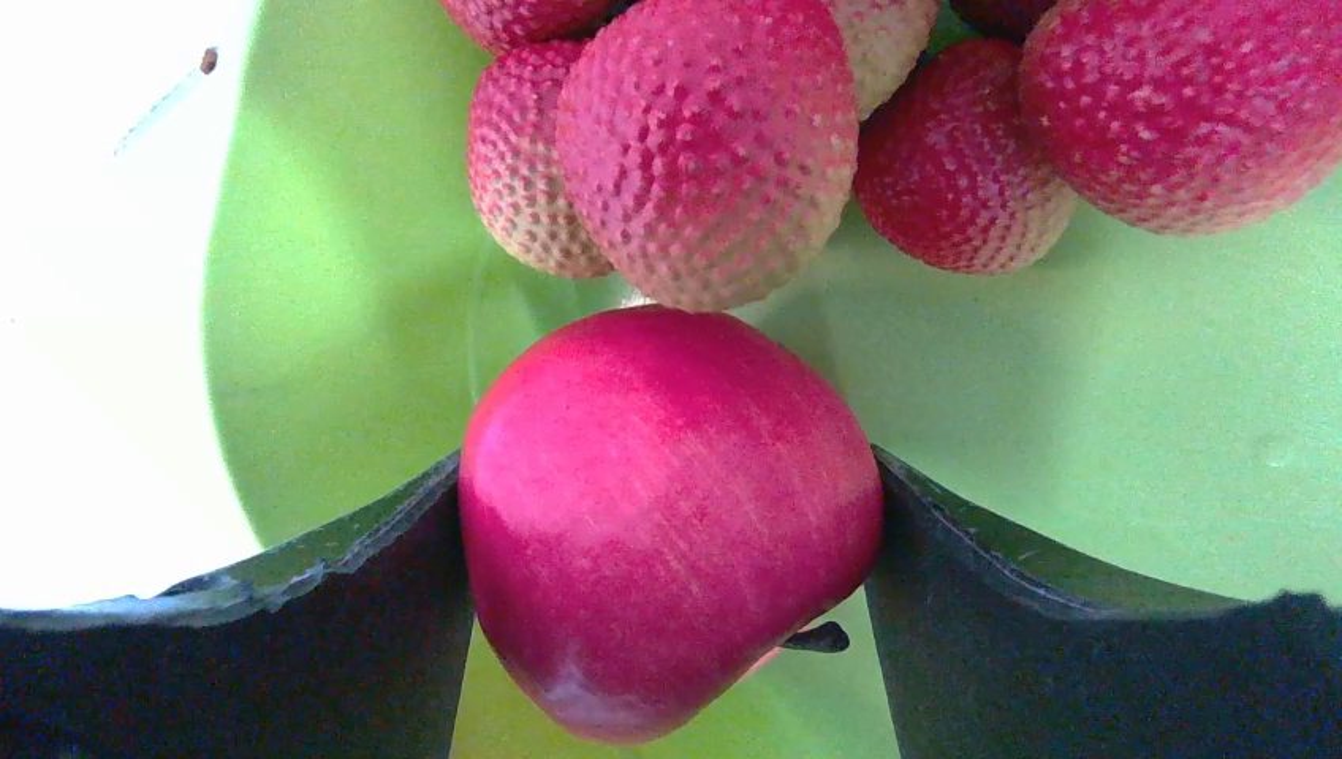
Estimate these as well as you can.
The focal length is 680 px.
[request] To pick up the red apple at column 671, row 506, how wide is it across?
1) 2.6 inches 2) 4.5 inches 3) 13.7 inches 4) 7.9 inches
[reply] 1)
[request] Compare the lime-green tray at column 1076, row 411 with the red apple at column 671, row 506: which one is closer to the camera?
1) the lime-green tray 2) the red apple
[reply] 2)
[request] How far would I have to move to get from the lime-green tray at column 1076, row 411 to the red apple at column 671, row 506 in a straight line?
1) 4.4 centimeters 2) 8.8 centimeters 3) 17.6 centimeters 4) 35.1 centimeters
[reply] 2)
